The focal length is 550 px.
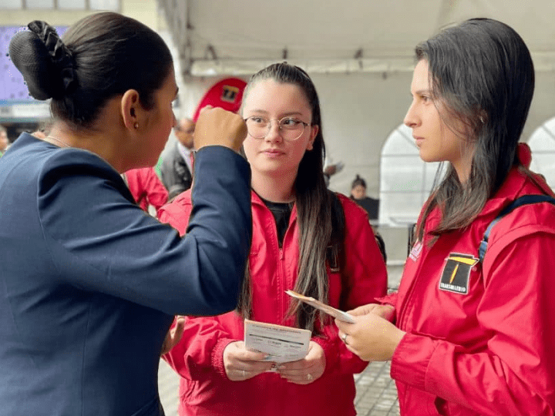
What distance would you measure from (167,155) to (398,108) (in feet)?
10.5

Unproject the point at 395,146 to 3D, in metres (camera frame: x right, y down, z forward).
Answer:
(1.65, -0.86, 7.71)

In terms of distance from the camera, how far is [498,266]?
1087mm

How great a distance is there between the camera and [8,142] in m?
6.90

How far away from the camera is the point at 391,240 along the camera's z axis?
7.53 meters

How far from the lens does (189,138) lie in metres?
5.93

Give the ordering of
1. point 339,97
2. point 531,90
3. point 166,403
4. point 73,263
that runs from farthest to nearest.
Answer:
1. point 339,97
2. point 166,403
3. point 531,90
4. point 73,263

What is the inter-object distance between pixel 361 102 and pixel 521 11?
7.19 feet

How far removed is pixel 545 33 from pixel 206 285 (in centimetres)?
671

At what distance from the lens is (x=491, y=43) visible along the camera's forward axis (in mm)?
1165

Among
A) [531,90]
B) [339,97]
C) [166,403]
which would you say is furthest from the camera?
[339,97]

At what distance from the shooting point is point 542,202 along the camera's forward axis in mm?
1139

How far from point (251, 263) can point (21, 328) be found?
78 centimetres

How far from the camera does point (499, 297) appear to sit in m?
1.09

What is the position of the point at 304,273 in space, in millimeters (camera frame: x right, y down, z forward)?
(80, 194, 1638)

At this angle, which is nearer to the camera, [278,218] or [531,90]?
[531,90]

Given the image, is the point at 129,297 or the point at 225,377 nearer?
the point at 129,297

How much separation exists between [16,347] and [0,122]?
55.4ft

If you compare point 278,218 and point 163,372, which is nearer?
point 278,218

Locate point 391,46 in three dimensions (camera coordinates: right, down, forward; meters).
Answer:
(1.39, -1.98, 6.71)

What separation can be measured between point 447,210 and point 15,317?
38.2 inches

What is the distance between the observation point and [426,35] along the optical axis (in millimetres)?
6435

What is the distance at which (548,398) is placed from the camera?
41.8 inches
